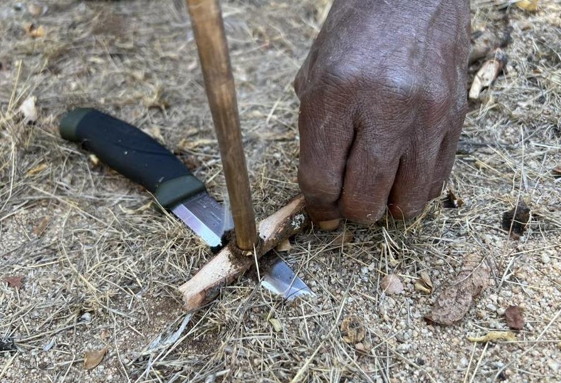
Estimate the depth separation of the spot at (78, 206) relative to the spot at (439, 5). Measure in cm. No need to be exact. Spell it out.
Seven centimetres
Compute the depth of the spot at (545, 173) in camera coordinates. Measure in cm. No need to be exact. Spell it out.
Forty-two centimetres
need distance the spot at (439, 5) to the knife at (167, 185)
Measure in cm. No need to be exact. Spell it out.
Nineteen centimetres
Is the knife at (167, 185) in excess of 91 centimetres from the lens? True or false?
False
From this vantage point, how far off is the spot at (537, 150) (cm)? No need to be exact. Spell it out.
Forty-three centimetres
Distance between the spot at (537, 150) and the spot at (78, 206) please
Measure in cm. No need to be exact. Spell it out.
Thirty centimetres
